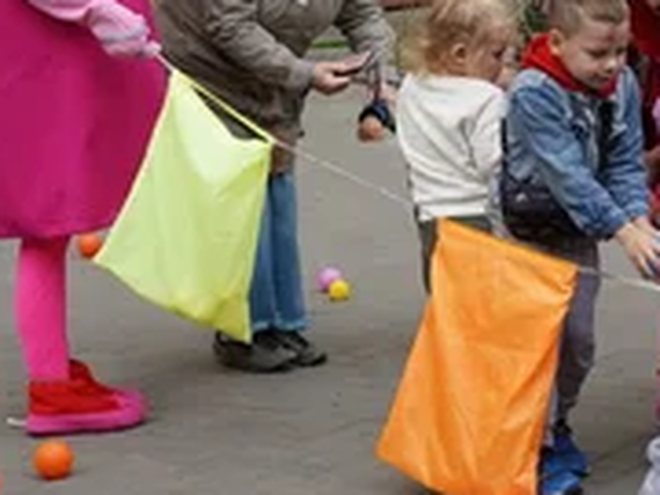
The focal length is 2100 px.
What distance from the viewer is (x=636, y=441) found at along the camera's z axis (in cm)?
606

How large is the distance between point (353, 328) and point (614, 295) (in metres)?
1.04

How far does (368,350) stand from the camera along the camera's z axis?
7483 millimetres

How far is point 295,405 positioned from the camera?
22.2 ft

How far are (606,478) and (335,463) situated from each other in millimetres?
799

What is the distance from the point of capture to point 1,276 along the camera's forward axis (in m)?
9.19

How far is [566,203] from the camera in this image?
5.24 meters

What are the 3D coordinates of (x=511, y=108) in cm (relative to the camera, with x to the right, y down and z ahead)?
(46, -36, 537)

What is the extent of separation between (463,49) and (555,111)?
0.69 metres

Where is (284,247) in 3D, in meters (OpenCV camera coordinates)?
(-0.15, 0.00, 7.22)

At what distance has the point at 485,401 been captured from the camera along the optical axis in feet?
17.9

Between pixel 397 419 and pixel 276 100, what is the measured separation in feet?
5.58

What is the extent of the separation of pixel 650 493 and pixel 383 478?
1427 mm

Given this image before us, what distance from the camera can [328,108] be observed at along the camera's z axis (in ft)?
48.9

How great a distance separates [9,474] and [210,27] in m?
1.55

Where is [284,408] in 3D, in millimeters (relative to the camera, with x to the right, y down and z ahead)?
(-138, 504, 6725)

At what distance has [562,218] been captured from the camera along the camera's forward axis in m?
5.55

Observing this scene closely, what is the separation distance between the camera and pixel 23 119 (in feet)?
20.7
